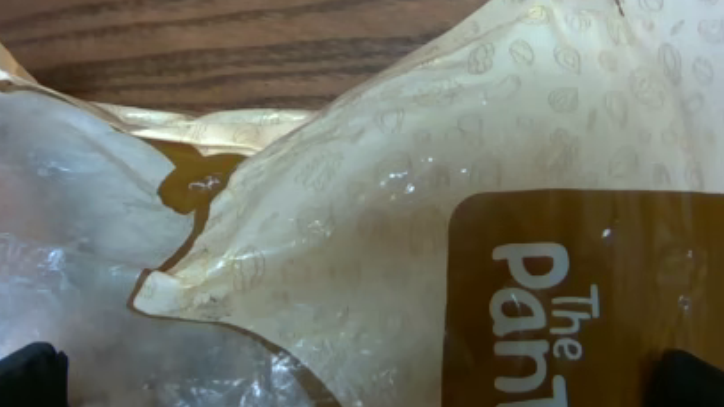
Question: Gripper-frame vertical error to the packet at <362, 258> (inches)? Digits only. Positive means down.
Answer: -0.5

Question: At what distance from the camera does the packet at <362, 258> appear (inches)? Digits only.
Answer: 4.0

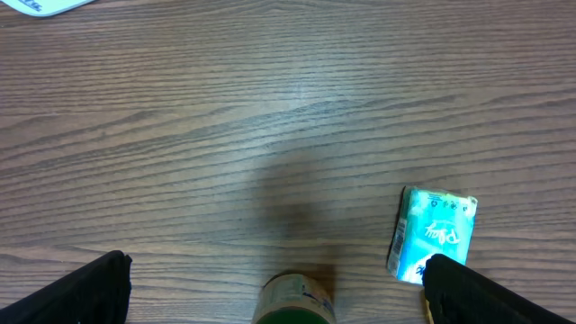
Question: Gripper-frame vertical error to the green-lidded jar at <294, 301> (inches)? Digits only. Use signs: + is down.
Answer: 3.8

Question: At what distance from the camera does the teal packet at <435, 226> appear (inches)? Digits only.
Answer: 8.8

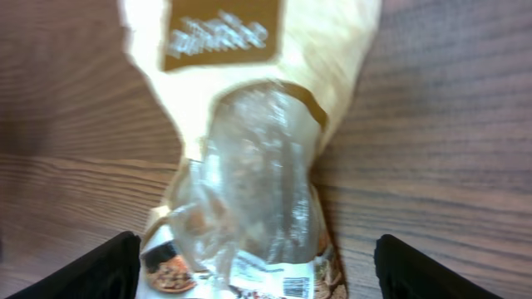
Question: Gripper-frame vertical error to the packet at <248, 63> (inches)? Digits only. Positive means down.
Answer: -2.2

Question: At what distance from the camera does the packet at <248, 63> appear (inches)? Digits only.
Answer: 4.7

